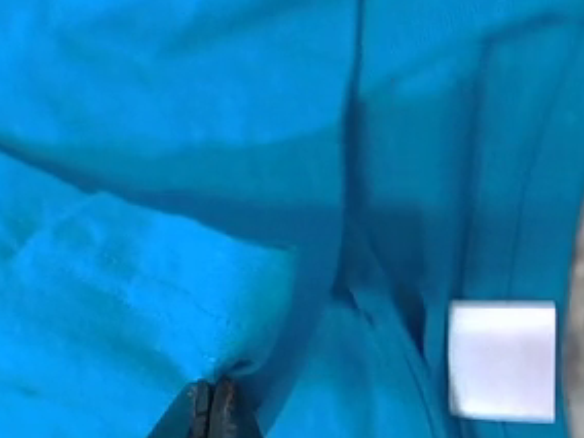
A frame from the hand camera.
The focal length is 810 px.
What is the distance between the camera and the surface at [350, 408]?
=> 19.9 centimeters
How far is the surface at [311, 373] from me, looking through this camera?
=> 20.2 centimeters
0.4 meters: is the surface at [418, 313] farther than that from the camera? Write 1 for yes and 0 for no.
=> 0
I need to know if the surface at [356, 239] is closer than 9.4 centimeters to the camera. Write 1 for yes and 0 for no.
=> 0
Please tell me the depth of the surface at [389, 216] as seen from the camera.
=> 19.0 centimeters
